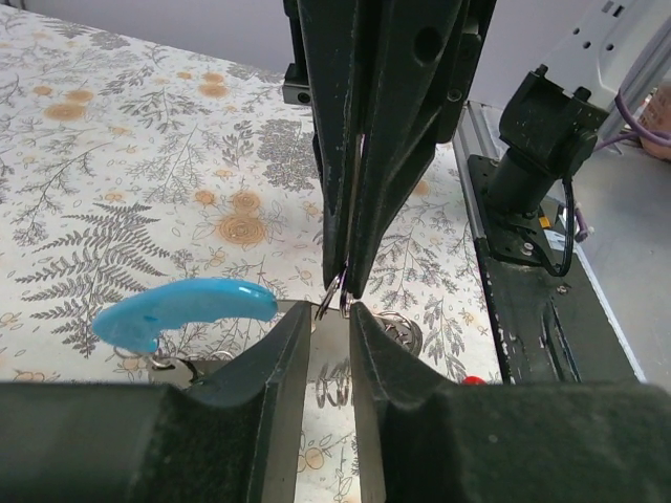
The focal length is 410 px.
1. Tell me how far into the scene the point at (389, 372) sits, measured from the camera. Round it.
8 centimetres.
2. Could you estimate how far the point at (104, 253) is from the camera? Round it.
33 centimetres.
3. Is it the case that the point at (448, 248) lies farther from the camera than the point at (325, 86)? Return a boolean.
True
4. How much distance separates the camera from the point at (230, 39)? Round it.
66 centimetres.
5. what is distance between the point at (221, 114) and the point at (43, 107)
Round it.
19 centimetres.
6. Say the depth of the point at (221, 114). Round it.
51 centimetres.
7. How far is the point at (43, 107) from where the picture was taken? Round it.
45 centimetres.
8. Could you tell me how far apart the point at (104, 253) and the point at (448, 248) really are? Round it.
31 centimetres.
